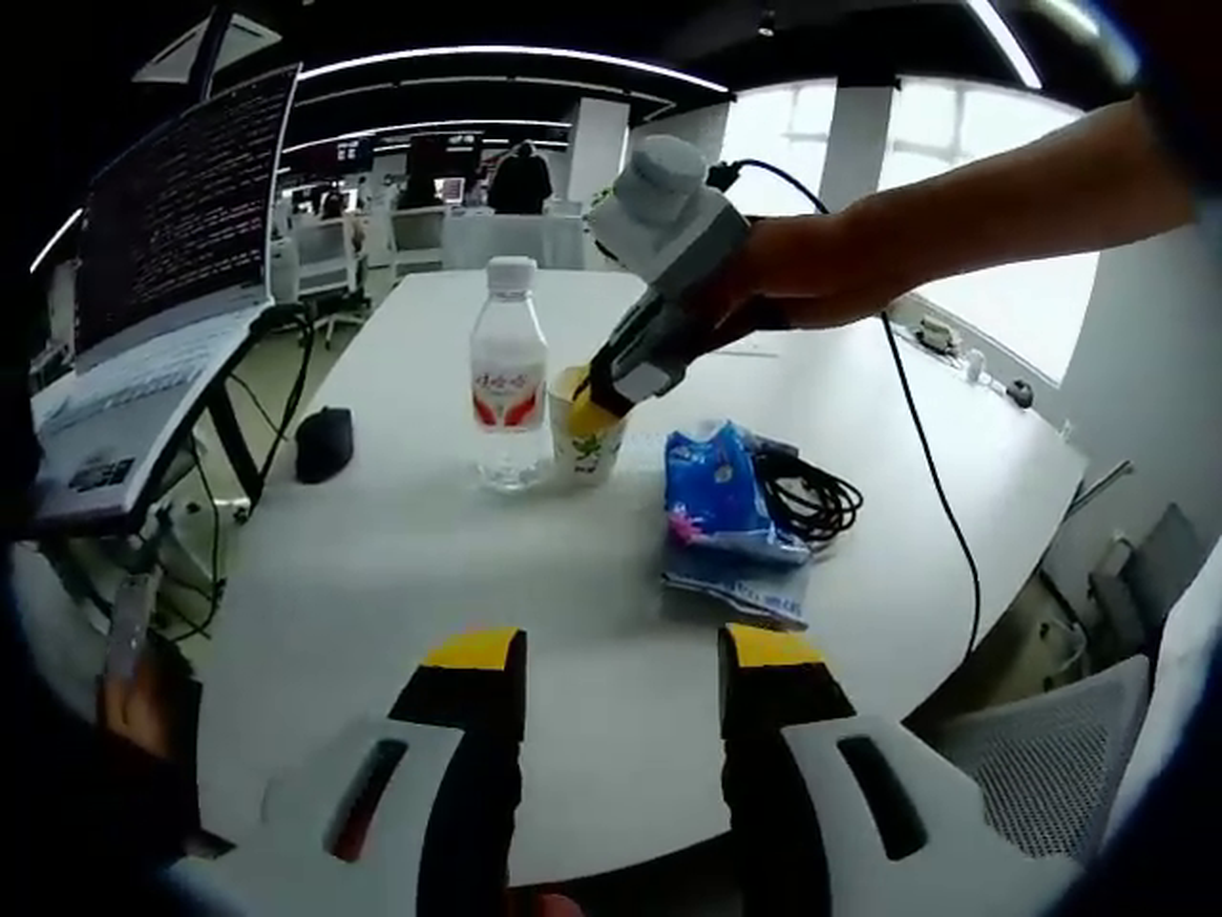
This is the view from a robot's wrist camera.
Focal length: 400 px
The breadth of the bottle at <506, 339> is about 1.9 in.
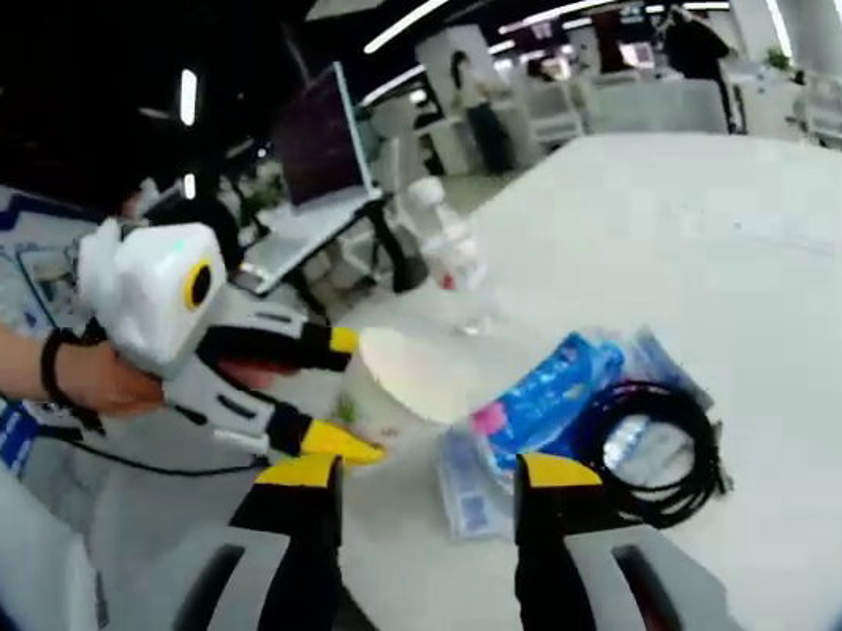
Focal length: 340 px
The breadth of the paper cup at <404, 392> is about 2.7 in.
